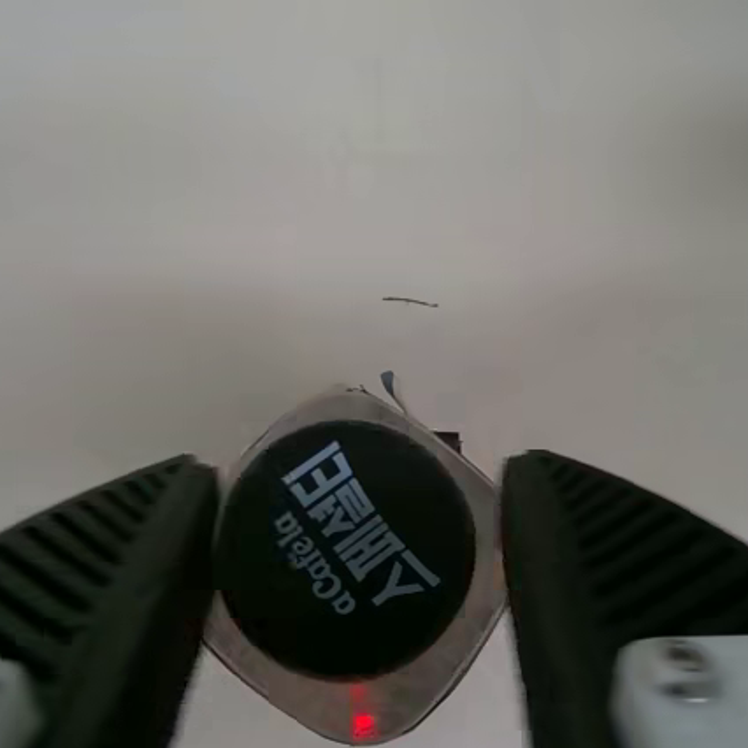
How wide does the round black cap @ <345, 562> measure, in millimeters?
About 39 millimeters, judging by the image.

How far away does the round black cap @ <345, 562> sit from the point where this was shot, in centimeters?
10.7 centimeters.

